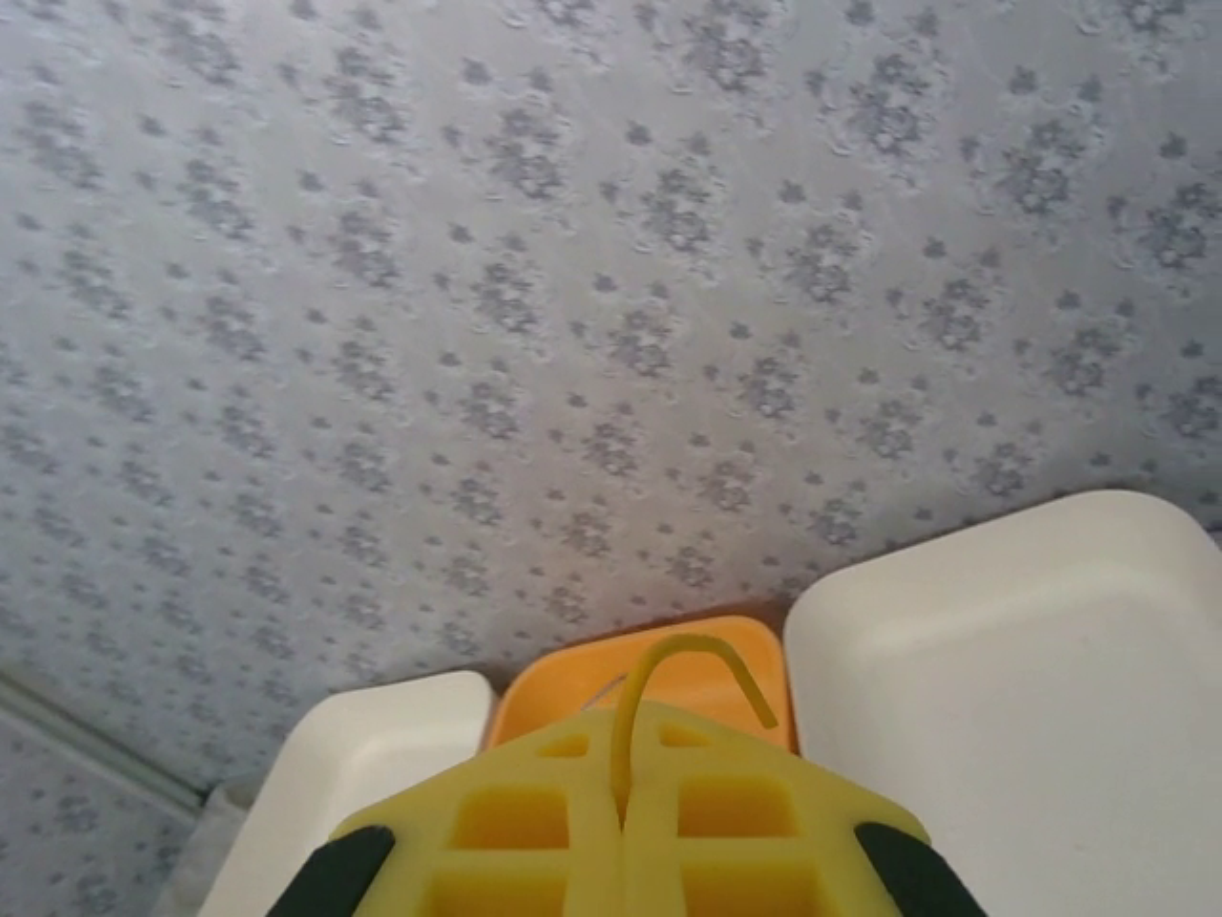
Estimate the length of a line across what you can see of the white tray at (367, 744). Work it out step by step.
Real size ≈ 26.3 cm
Edges: (226, 860), (469, 672)
Apparent size = sqrt((469 - 226)^2 + (860 - 672)^2) = 307 px
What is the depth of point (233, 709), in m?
0.787
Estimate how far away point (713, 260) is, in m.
0.424
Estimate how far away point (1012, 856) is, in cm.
42.1
